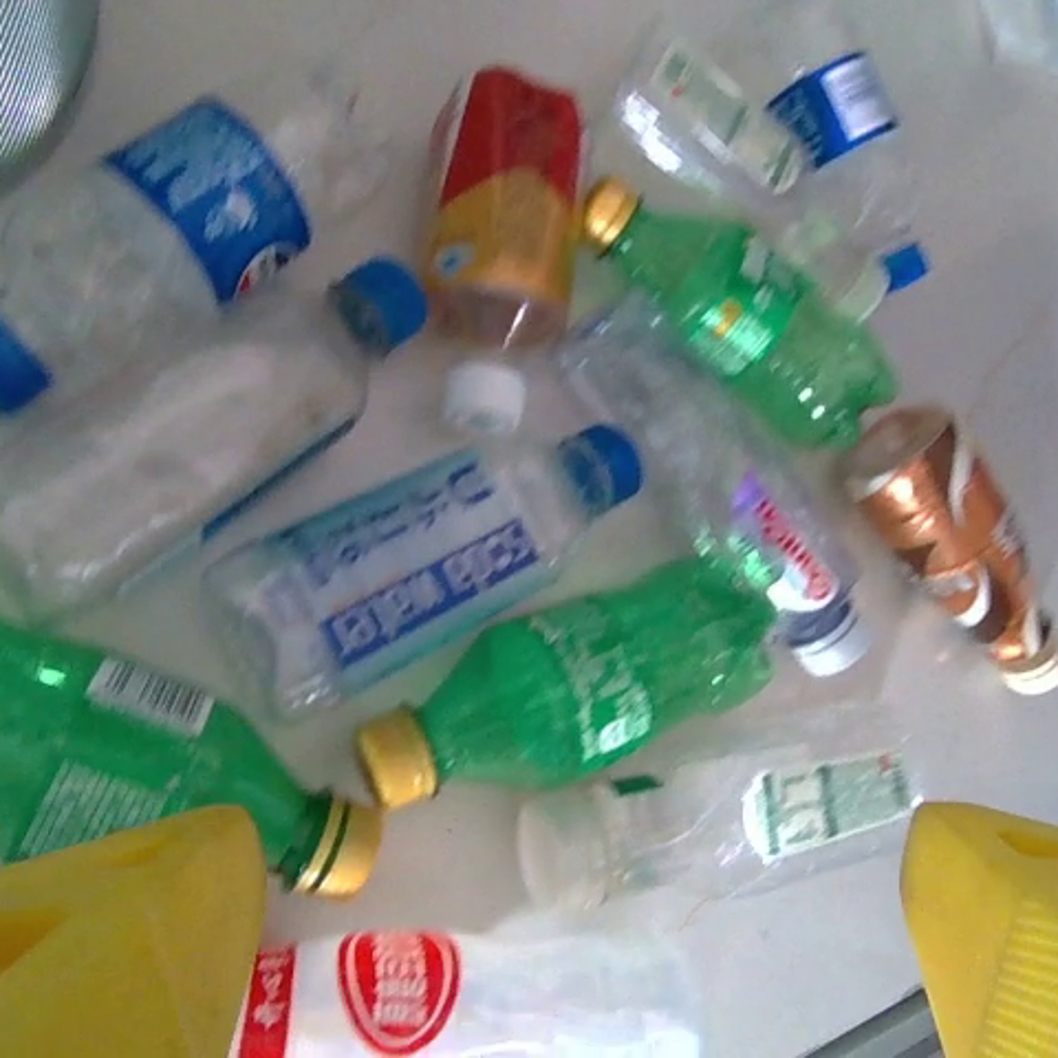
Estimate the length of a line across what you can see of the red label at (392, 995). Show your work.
True size ≈ 3.4 cm
Edges: (340, 995), (457, 995)
Size in pixels = 457 - 340 = 117 px
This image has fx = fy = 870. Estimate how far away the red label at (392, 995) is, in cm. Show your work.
Distance = focal length * true size / size in pixels = 870 * 3.4 / 117 = 25.3 cm
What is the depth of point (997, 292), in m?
0.529
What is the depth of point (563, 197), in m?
0.322
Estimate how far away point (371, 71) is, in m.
0.357
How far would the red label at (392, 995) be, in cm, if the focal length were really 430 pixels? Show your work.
Distance = focal length * true size / size in pixels = 430 * 3.4 / 117 = 12.5 cm
